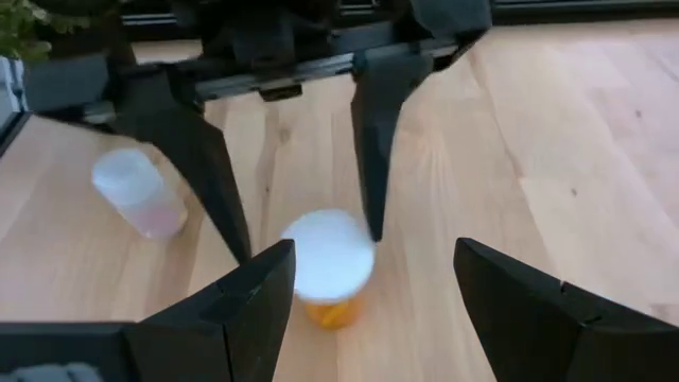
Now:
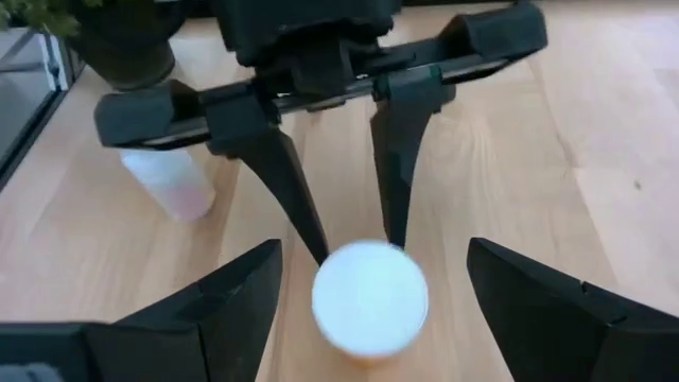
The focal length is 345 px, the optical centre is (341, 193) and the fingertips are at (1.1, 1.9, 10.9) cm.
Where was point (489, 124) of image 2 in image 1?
[445, 139]
